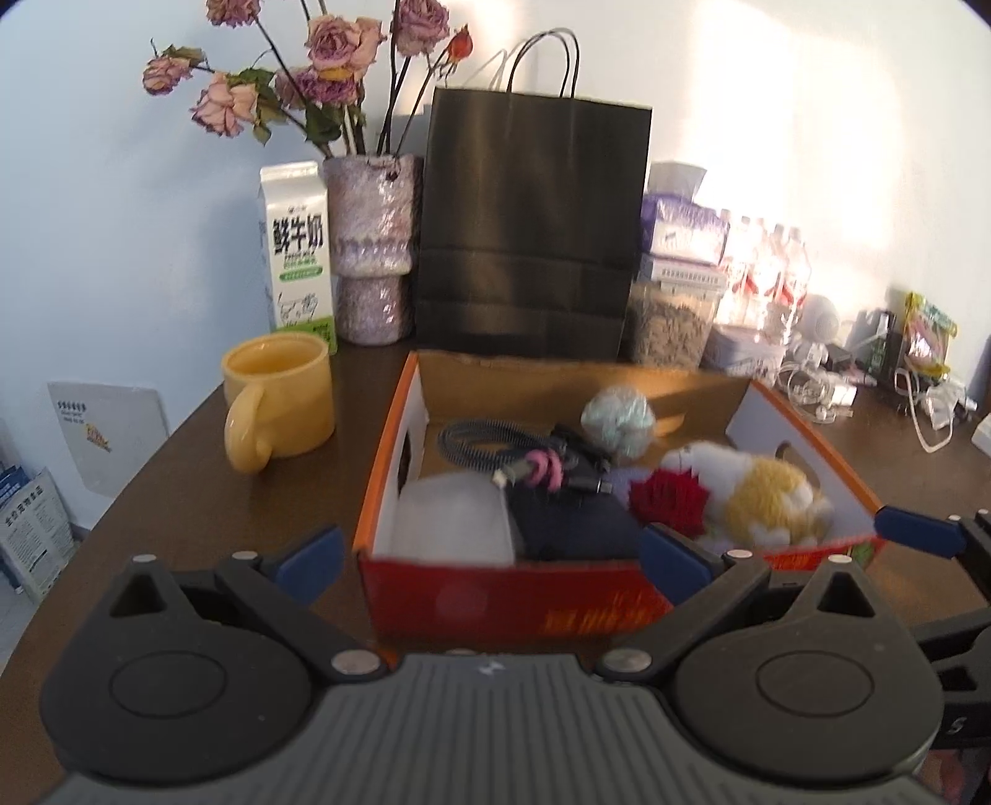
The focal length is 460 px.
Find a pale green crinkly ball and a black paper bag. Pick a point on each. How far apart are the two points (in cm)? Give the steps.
Pale green crinkly ball: at (620, 418), depth ≈ 35.6 cm
Black paper bag: at (533, 230), depth ≈ 50.7 cm
Difference across the image ≈ 22.4 cm
Depth difference = 50.7 - 35.6 = 15.1 cm
Straight-line distance = sqrt(difference across the image^2 + depth difference^2) = sqrt(22.4^2 + 15.1^2) = 27.0 cm
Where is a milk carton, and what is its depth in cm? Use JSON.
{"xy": [298, 254], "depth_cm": 46.3}
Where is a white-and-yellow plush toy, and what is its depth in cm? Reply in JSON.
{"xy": [756, 490], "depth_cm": 25.2}
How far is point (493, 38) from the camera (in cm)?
47.1
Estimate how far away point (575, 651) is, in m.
0.225
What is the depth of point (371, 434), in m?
0.402
